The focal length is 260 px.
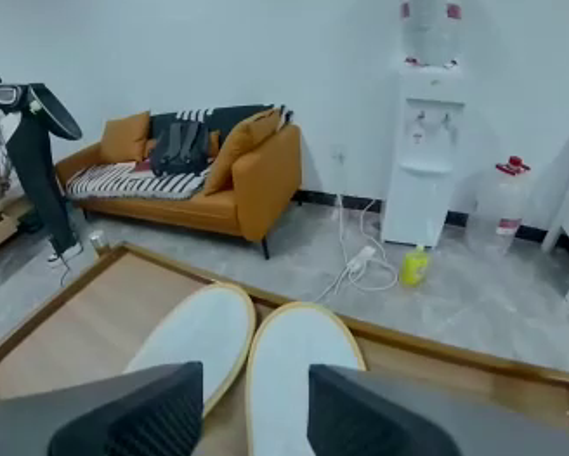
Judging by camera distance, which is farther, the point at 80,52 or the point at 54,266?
the point at 80,52

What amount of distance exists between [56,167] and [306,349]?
219.8 cm

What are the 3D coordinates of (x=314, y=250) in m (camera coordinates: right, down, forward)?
(0.162, 0.119, 1.371)

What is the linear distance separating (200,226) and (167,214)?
20.7cm

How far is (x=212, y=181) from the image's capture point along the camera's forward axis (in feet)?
3.757

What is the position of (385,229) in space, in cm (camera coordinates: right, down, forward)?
(53.2, 0.6, 133.0)

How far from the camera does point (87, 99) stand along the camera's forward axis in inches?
72.36

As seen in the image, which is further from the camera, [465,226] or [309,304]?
[465,226]

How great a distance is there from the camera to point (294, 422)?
17.7cm

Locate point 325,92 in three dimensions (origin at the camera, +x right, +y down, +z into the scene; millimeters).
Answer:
(232, -737, 1337)

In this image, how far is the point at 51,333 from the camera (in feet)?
0.764

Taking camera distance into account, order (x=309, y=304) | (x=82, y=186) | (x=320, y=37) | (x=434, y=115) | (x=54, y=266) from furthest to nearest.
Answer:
1. (x=82, y=186)
2. (x=54, y=266)
3. (x=320, y=37)
4. (x=434, y=115)
5. (x=309, y=304)

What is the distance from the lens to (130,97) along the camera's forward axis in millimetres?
1731

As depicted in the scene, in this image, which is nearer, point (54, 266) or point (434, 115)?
point (434, 115)

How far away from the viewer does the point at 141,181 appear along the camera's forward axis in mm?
1339

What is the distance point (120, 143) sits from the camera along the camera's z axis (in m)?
1.654

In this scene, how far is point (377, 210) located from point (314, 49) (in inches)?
39.10

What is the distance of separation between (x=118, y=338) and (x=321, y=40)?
1.491 m

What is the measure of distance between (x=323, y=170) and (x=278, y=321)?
1.451 metres

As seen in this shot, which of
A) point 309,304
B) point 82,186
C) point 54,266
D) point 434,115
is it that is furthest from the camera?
point 82,186

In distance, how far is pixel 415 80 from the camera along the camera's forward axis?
913 millimetres

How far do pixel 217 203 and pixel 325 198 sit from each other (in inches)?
31.70

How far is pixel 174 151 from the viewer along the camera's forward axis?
53.27 inches
